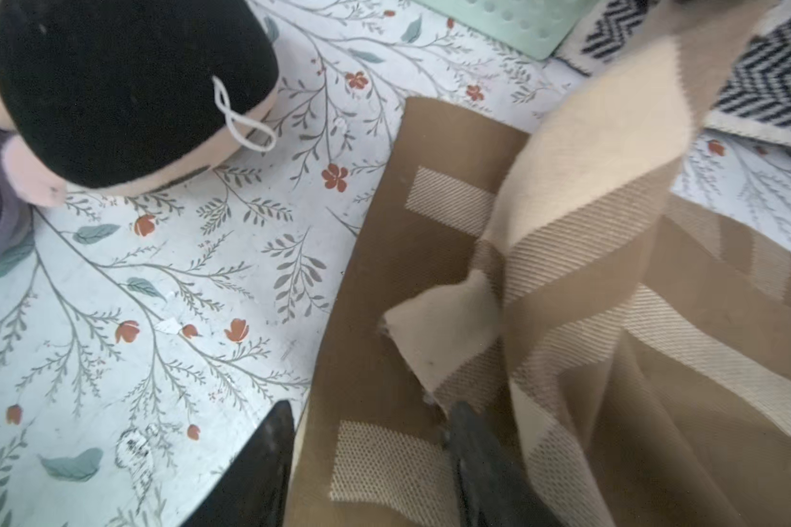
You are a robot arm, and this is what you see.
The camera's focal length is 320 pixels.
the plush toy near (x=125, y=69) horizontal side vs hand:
left
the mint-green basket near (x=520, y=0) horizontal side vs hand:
right
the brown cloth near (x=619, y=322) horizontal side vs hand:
right
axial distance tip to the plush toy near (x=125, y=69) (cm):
7.3
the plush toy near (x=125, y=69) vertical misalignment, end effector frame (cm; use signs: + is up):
8.7
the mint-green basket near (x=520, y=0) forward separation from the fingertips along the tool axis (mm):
215
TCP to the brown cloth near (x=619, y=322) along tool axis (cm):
5.3
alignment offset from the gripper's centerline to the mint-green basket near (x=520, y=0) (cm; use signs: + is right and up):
[10.5, 12.8]
